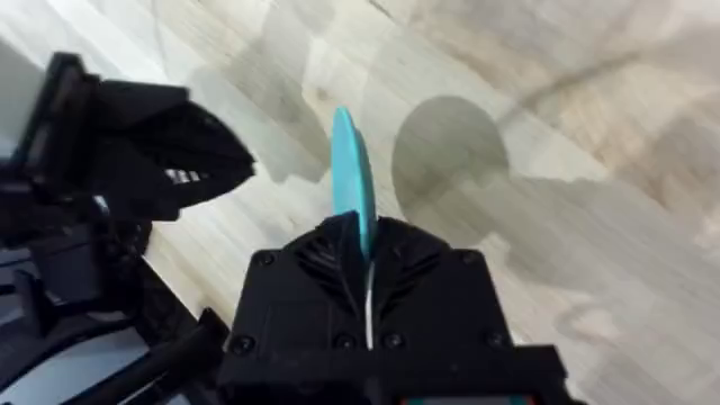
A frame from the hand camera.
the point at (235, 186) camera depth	0.288 m
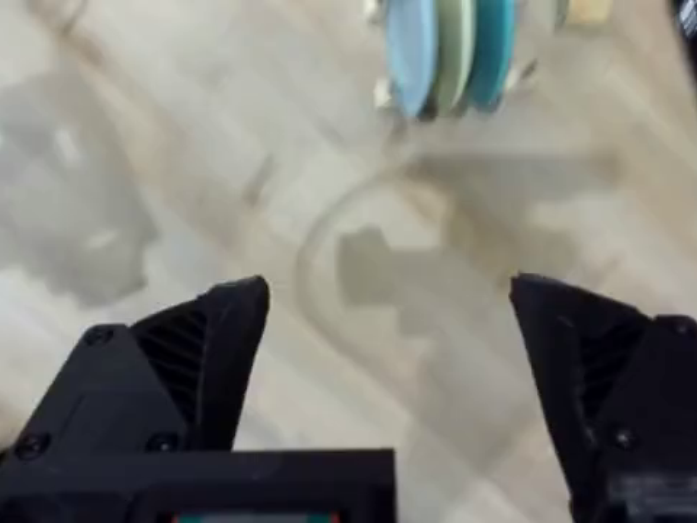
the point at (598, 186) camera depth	0.422 m
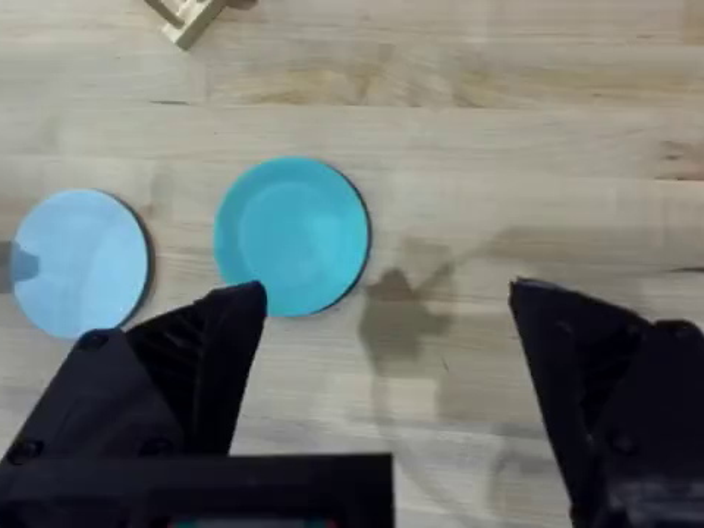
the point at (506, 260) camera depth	0.363 m
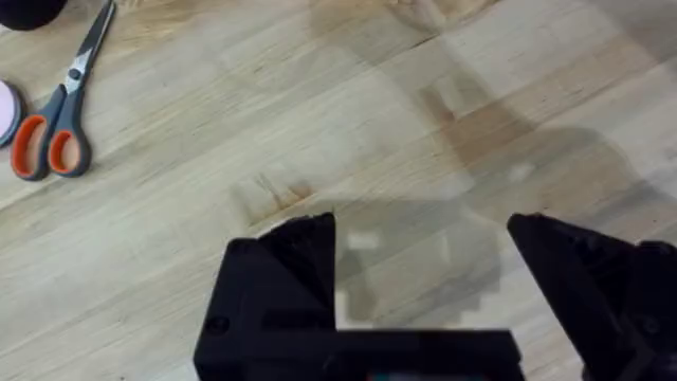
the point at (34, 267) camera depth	0.395 m
